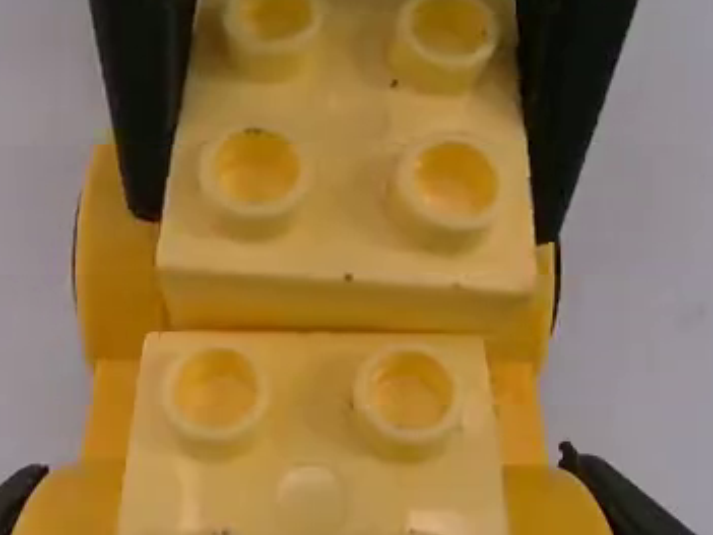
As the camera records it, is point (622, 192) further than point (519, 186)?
Yes

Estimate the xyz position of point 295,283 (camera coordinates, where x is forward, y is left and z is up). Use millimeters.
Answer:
(67, 5, -1)

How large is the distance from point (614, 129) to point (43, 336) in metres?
0.10

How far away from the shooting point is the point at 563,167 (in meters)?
0.08

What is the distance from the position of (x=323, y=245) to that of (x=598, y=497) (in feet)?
0.13

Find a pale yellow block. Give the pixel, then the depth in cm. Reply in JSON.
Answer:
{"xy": [313, 487], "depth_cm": 6.3}

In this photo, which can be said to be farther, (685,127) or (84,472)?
(685,127)

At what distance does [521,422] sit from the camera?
0.09 m

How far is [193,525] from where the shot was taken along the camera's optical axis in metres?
0.06

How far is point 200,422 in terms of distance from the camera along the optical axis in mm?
66

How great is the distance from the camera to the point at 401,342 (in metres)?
0.07

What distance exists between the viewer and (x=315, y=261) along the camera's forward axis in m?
0.07

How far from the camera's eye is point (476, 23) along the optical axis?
0.251ft

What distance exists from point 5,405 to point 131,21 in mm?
67

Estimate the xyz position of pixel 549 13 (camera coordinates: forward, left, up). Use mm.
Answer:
(68, -17, 22)

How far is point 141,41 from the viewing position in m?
0.07

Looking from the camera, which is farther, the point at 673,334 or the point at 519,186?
the point at 673,334

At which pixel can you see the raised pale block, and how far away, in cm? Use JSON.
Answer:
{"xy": [346, 129], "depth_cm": 7.1}

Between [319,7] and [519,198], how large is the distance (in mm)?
26
